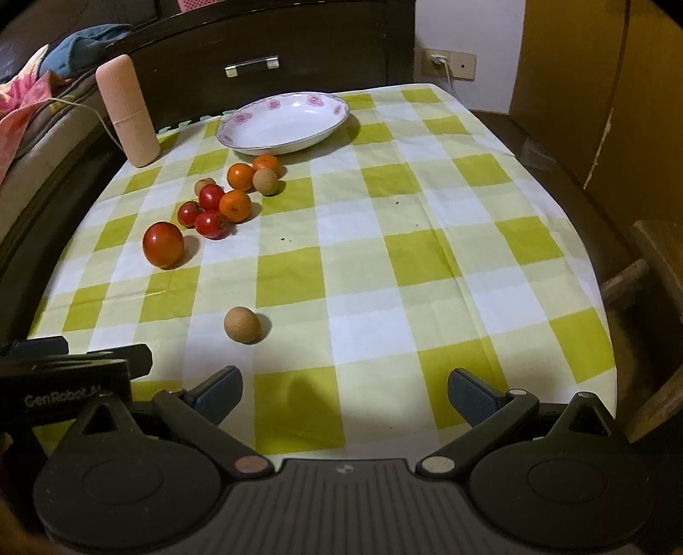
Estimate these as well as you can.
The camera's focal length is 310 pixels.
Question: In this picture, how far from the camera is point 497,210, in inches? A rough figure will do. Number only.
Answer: 11

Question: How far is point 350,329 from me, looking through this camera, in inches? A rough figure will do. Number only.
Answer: 9

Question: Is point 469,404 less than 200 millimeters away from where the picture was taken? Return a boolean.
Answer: True

